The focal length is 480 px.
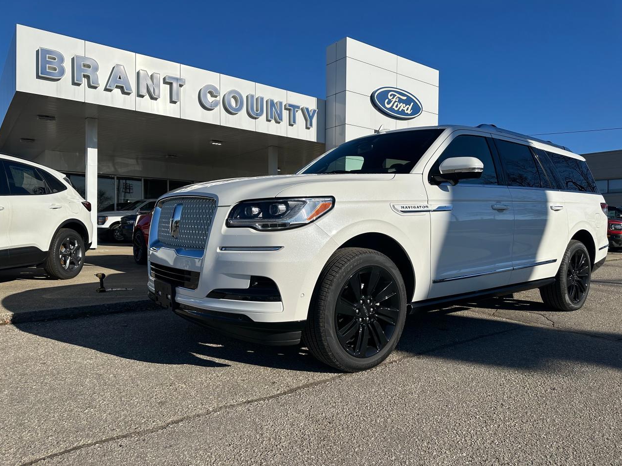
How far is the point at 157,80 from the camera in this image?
38.3 feet

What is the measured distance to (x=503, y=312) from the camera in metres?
5.35

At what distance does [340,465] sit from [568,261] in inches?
162

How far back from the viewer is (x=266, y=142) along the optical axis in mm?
16001

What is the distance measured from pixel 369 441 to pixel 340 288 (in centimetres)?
96

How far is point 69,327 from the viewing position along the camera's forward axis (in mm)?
4483

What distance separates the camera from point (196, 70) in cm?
1229

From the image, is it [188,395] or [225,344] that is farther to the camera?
[225,344]

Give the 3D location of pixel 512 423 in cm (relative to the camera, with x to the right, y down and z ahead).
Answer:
(107, 101, 253)

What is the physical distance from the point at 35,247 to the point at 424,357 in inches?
212

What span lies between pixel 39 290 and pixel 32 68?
239 inches

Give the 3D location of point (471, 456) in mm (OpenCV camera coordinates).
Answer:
(737, 1031, 2192)

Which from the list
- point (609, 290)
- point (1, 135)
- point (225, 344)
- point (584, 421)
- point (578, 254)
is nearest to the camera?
point (584, 421)

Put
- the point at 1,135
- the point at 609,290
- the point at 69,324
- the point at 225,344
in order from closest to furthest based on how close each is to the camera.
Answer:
the point at 225,344
the point at 69,324
the point at 609,290
the point at 1,135

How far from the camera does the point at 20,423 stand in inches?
99.3

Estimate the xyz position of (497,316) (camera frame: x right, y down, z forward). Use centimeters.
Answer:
(200, 90, 510)

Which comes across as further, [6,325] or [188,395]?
[6,325]

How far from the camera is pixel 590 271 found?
572 centimetres

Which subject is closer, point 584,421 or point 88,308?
point 584,421

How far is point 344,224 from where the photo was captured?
3.06 metres

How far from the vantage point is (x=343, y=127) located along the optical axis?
584 inches

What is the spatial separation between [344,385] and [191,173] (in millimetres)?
20639

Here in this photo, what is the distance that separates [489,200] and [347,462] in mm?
2768
